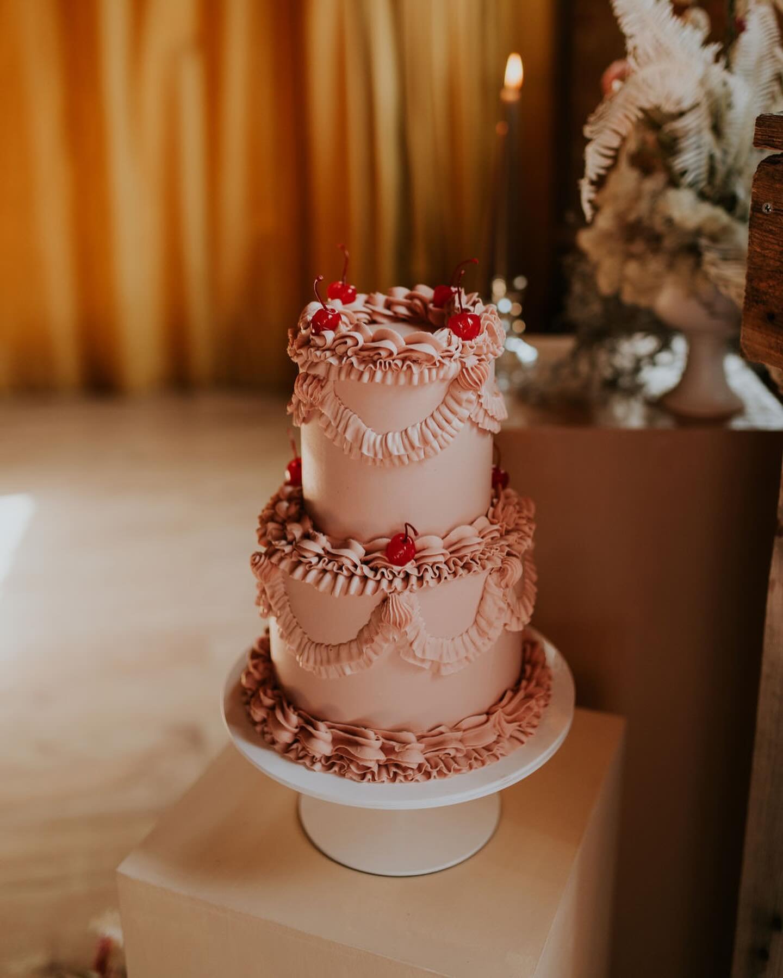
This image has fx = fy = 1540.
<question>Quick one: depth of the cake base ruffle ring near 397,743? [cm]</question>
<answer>103.9 cm</answer>
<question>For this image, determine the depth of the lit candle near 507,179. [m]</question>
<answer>1.559 m</answer>
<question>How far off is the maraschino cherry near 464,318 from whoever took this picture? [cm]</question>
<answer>100.6 cm</answer>
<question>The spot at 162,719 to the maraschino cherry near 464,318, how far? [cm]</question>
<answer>85.0 cm</answer>
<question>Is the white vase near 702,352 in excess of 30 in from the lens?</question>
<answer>yes</answer>
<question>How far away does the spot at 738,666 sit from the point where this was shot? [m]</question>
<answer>1.314 m</answer>
